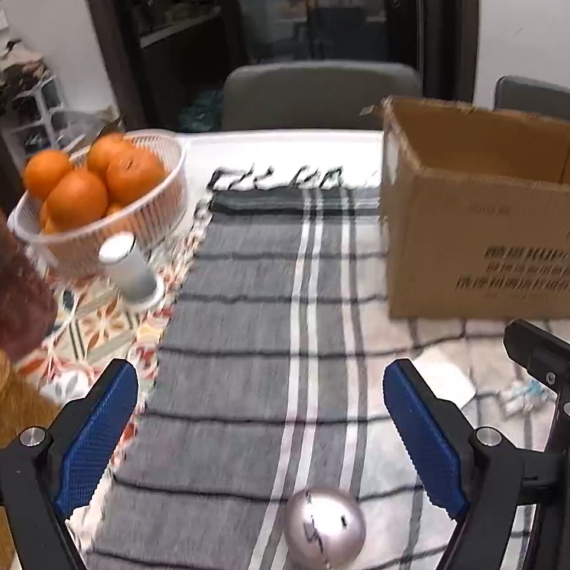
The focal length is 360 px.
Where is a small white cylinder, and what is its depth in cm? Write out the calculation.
Location: (128, 269)
Opposite edges: (111, 280), (146, 259)
Span in the image = sqrt((146 - 111)**2 + (280 - 259)**2) = 41 px
True span ~ 4.0 cm
Distance = focal length * true span / span in the image = 360 * 4.0 / 41 = 35.1 cm
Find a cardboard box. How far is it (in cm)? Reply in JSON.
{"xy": [507, 214], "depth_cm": 20.5}
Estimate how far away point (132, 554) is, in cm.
19.0
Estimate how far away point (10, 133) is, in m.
1.437
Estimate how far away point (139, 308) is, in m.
0.361
